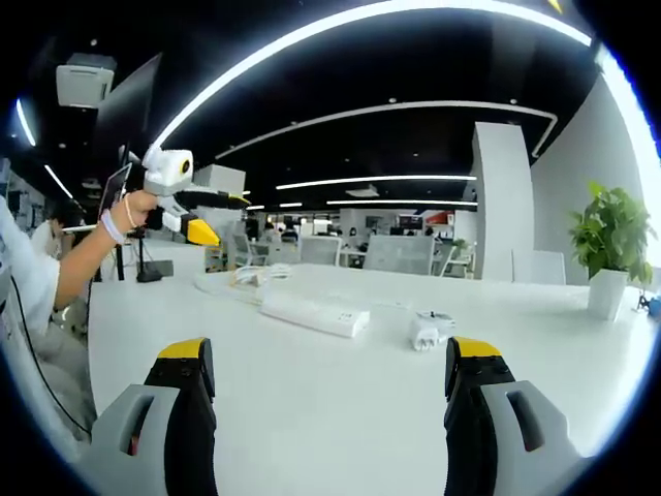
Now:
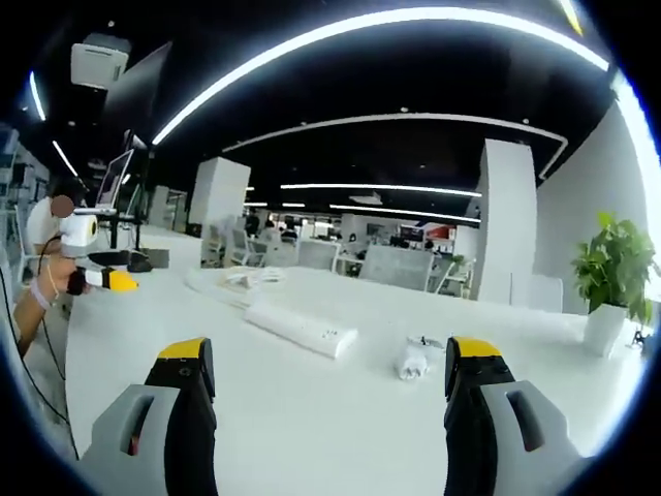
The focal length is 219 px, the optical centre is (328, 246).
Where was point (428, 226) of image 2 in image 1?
[426, 214]
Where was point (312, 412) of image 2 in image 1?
[337, 387]
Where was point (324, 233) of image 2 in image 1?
[324, 229]
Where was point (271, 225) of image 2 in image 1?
[270, 227]
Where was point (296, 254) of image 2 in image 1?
[299, 253]
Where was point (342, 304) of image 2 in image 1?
[351, 292]
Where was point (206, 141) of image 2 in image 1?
[199, 149]
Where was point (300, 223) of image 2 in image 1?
[298, 222]
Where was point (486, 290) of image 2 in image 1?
[489, 269]
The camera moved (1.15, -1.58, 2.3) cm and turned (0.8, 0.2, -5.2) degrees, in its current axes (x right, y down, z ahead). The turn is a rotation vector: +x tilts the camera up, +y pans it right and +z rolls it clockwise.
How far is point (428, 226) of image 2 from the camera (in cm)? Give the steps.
Same point in image 1: (426, 214)
Lens distortion: too large to triangulate
Depth ≈ 438.0 cm
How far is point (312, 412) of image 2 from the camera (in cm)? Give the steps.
Same point in image 1: (337, 387)
Lens distortion: too large to triangulate
Depth ≈ 17.9 cm
